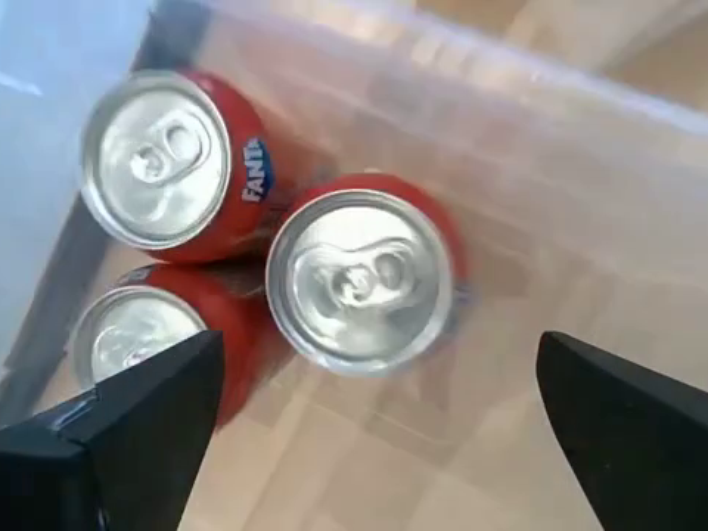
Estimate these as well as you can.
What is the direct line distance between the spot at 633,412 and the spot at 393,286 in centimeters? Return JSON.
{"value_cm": 6.9}
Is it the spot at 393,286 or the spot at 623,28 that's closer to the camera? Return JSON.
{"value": "spot at 393,286"}
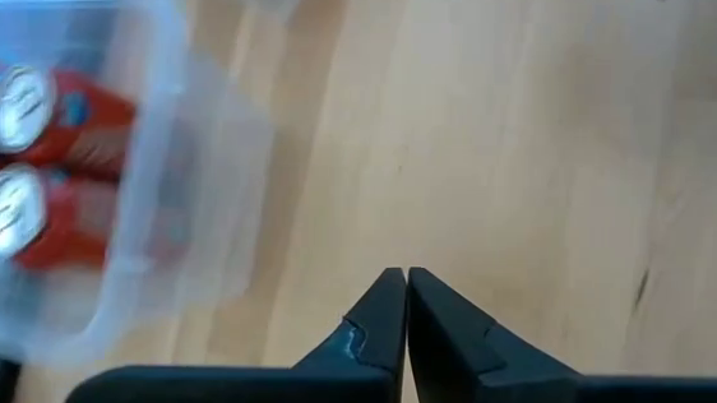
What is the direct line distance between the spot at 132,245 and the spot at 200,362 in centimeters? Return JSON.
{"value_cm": 16.3}
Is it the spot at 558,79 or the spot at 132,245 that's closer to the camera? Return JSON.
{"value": "spot at 132,245"}
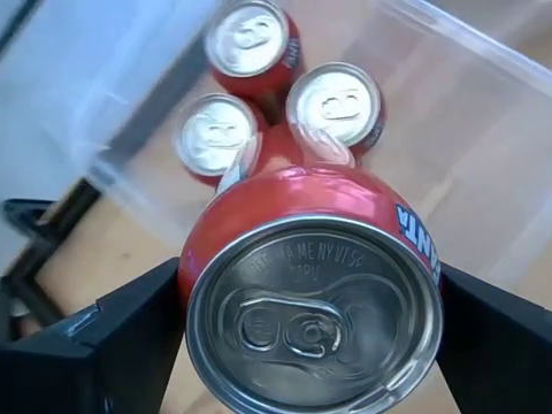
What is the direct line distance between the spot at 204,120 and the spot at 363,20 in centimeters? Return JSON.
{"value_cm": 20.3}
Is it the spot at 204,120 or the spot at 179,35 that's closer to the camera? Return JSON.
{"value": "spot at 204,120"}
